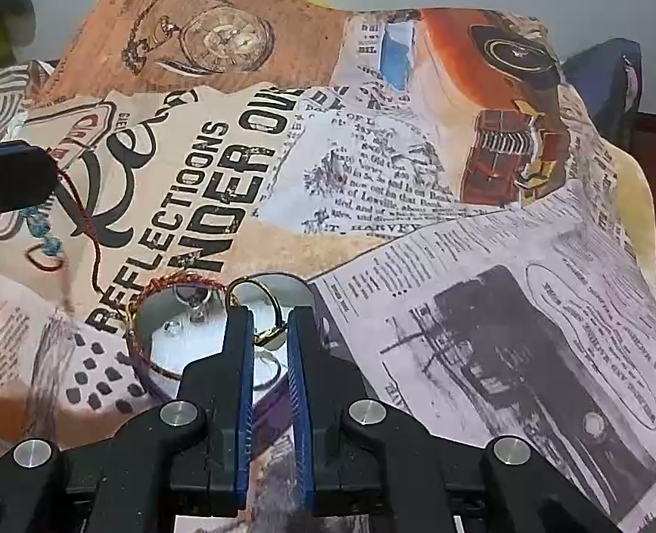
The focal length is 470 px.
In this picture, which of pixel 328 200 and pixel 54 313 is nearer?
pixel 54 313

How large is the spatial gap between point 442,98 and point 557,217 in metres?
0.275

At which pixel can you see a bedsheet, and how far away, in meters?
(427, 237), 0.306 meters

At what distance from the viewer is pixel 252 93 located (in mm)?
416

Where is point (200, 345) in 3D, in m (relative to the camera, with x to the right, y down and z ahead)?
(-0.064, 0.041, 0.232)

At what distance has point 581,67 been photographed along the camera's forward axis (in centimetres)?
117.6

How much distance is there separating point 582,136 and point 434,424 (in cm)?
38.9

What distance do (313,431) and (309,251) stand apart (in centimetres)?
22.5

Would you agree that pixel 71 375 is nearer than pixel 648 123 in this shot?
Yes

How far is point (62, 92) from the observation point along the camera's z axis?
0.528 m

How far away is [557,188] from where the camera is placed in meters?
0.377

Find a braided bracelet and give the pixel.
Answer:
(155, 286)

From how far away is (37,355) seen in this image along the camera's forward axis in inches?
9.06

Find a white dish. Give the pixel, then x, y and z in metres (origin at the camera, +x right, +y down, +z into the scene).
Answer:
(169, 351), at (-0.079, 0.045, 0.227)

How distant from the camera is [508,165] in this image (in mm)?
398

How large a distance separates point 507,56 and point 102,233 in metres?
0.592

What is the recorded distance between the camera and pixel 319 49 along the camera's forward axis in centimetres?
60.0

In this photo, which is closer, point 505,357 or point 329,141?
point 505,357

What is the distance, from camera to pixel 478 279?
0.279 metres

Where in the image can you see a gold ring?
(274, 333)

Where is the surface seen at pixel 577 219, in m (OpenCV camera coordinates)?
(0.203, -0.031, 0.338)
